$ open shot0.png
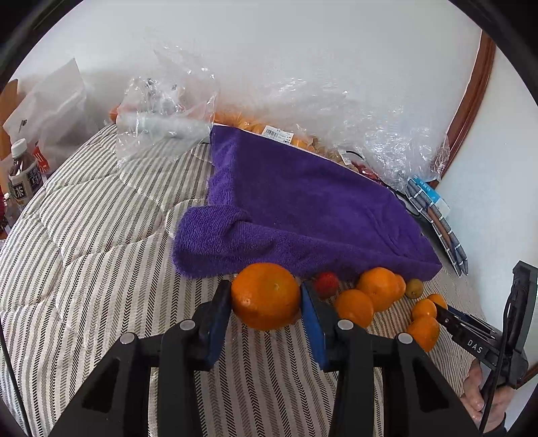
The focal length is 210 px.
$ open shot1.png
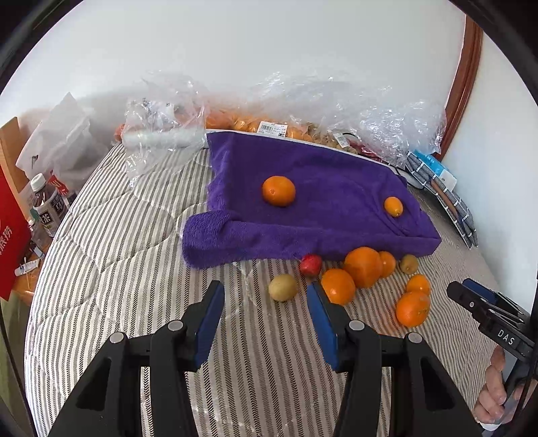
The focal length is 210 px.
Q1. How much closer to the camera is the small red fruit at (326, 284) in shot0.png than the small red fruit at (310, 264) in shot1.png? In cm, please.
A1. 3.2 centimeters.

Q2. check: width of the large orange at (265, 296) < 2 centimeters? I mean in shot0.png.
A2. No.

